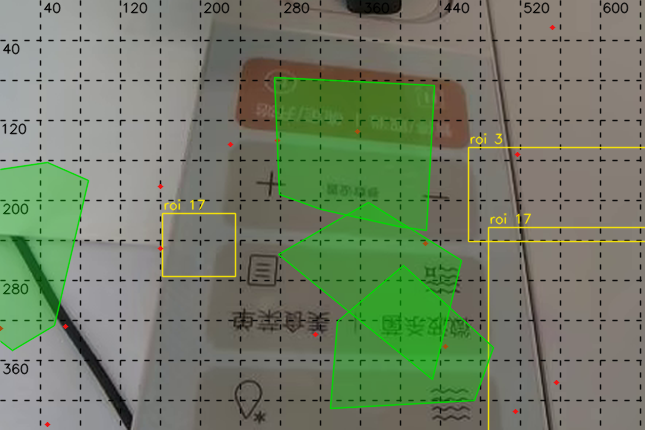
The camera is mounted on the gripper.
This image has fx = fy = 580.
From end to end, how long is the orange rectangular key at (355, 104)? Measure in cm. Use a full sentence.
At full length, the orange rectangular key at (355, 104) measures close to 6.0 centimetres.
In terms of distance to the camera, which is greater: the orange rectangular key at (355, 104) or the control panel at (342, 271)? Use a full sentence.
When the orange rectangular key at (355, 104) and the control panel at (342, 271) are compared by camera distance, the farther is the orange rectangular key.
